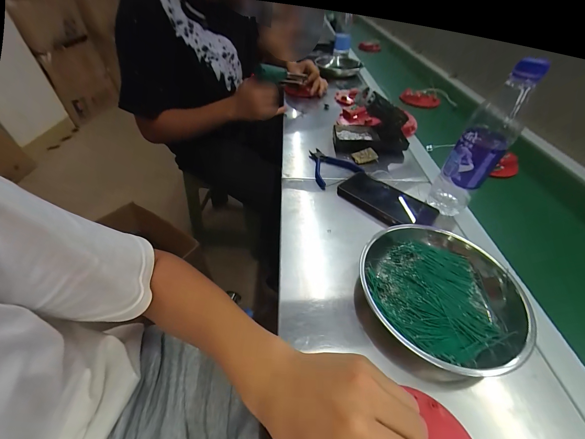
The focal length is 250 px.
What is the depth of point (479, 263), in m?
0.283
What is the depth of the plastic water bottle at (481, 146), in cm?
37.8
